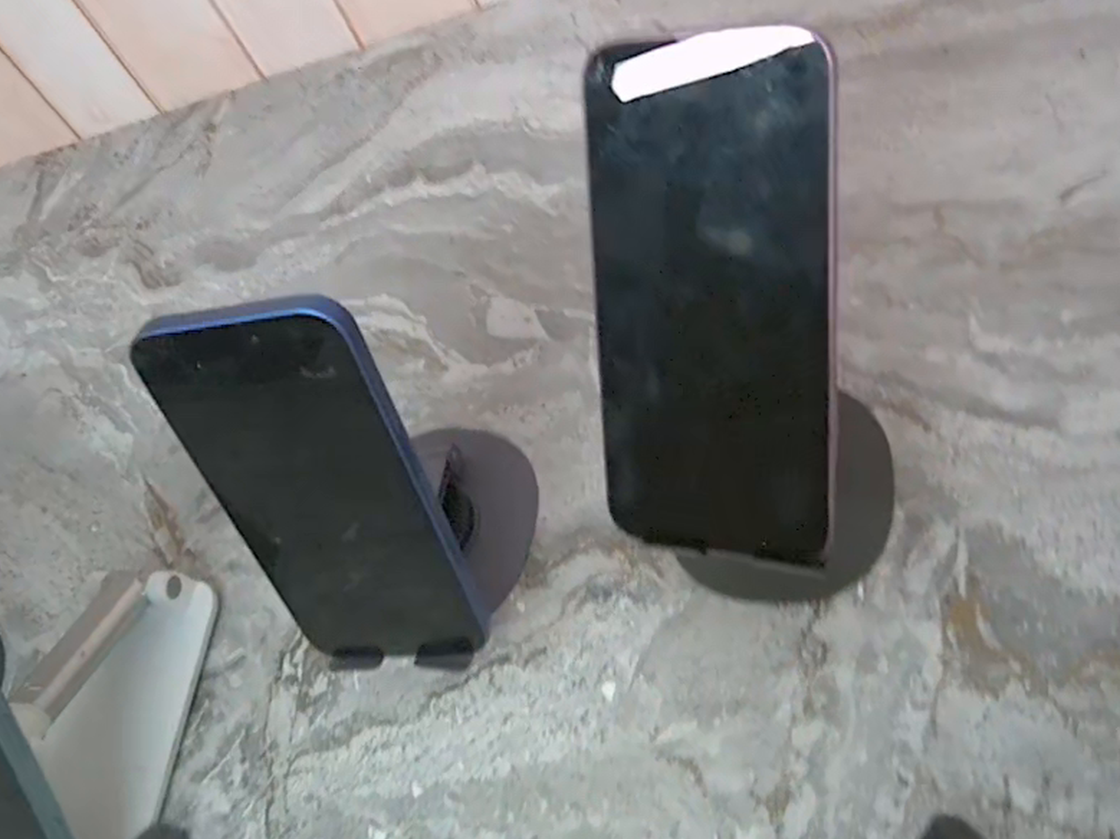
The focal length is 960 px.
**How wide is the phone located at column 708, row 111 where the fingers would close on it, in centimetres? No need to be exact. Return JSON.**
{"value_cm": 7}

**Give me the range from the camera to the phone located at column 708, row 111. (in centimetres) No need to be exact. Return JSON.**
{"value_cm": 26}

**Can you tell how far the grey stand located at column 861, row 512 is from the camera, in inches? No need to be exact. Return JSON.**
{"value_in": 13}

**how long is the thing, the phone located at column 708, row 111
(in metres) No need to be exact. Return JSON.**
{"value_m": 0.14}

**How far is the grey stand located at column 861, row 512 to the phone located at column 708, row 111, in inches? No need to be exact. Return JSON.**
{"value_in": 6}

